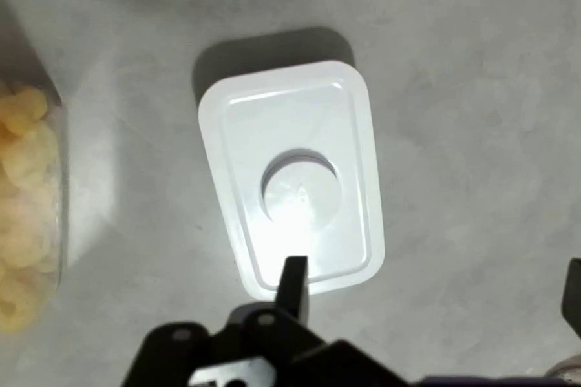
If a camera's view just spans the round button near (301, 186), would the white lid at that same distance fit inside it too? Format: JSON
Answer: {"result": "no"}
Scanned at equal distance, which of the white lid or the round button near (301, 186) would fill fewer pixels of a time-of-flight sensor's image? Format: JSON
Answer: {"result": "the round button"}
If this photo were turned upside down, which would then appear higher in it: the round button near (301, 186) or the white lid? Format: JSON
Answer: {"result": "the round button"}
